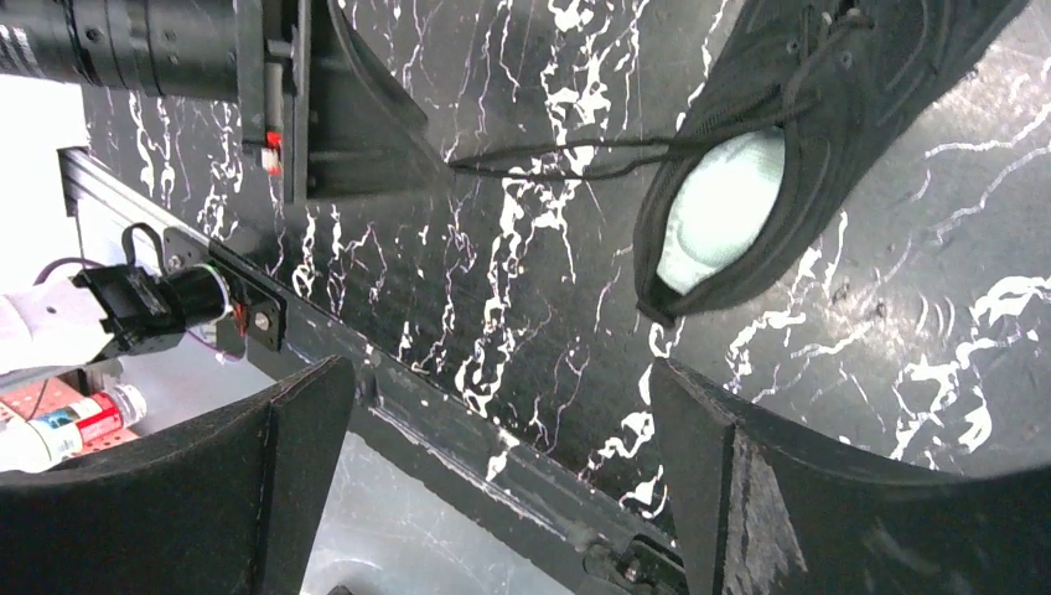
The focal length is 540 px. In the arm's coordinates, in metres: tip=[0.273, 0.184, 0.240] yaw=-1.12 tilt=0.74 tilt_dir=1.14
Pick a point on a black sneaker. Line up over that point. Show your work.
Black sneaker: at (833, 67)
Going straight down, the gripper lands at: (638, 268)
Offset right in the picture ≈ 0.067 m
Offset up in the picture ≈ 0.084 m
Picture right, in the arm's axes = (cos(yaw), sin(yaw)) = (cos(-1.12), sin(-1.12)) = (0.436, -0.900)
Picture up, in the arm's axes = (-sin(yaw), cos(yaw)) = (0.900, 0.436)
Move = offset right × picture right + offset up × picture up = 0.067 × (0.436, -0.900) + 0.084 × (0.900, 0.436) = (0.105, -0.024) m
New position = tip + move = (0.273, 0.184) + (0.105, -0.024) = (0.378, 0.160) m
Distance to move = √(0.105² + (-0.024)²) = 0.108 m
Lined up to begin with (within 0.02 m)? 0.108 ≥ 0.02, so no
